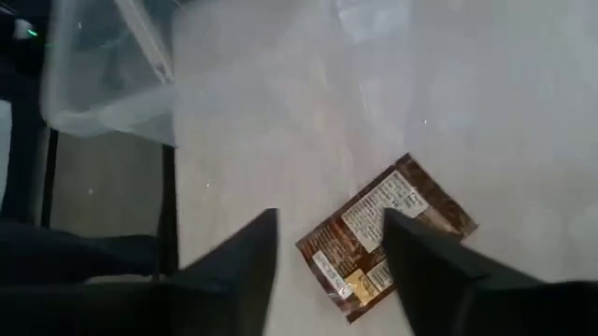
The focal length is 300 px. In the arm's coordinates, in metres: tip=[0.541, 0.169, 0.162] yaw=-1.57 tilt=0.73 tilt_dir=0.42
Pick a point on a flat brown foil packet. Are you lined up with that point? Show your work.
Flat brown foil packet: pixel (366, 224)
Where the gripper would land, going straight down: (382, 243)
Error right in the image ≈ -0.012 m
Error up in the image ≈ 0.016 m
Image right, in the arm's axes = (cos(yaw), sin(yaw)) = (cos(-1.57), sin(-1.57)) = (0.001, -1.000)
Image up, in the arm's axes = (-sin(yaw), cos(yaw)) = (1.000, 0.001)
Move = error right * image right + error up * image up = -0.012 * (0.001, -1.000) + 0.016 * (1.000, 0.001) = (0.016, 0.012) m
Target = tip + move = (0.541, 0.169) + (0.016, 0.012) = (0.557, 0.181) m
Length of the move = sqrt(0.016^2 + 0.012^2) = 0.02000 m
Lined up (within 0.02 m)? 0.02000 >= 0.02, so no
